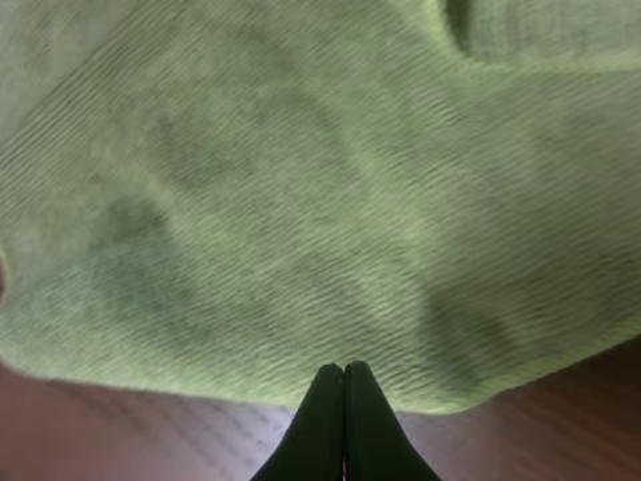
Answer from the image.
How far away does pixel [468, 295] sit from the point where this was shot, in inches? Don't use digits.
five inches
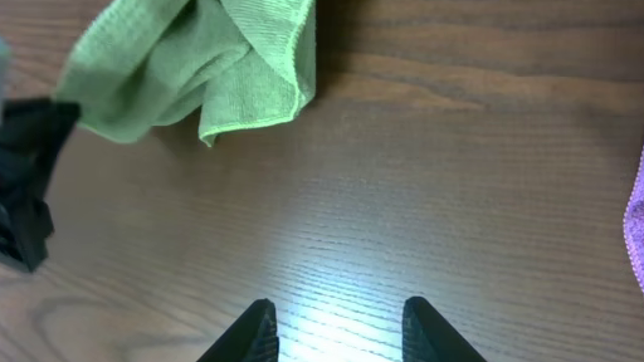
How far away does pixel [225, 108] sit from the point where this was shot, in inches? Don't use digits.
eleven inches
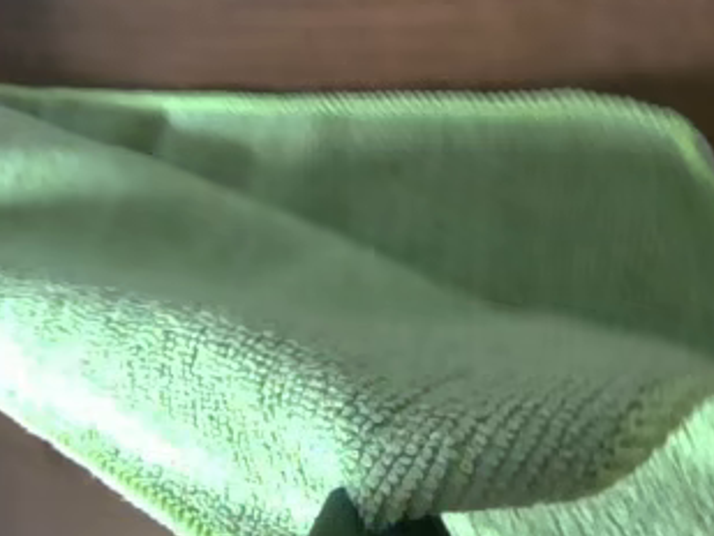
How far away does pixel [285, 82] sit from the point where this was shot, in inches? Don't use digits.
eight inches
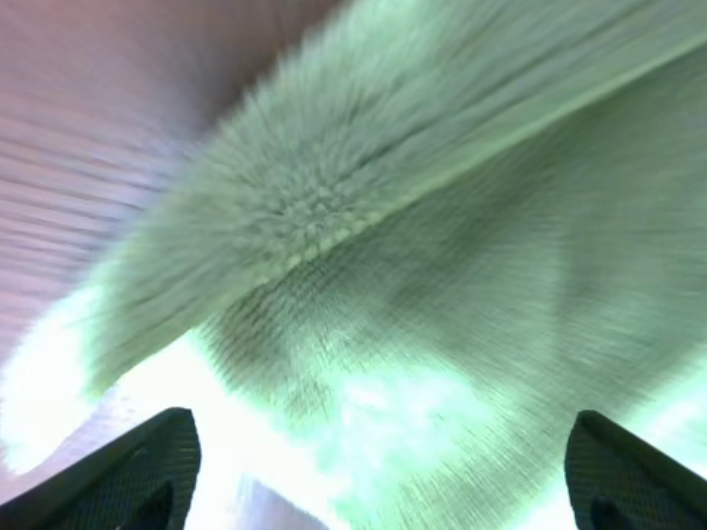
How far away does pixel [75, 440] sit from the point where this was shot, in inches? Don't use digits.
five inches
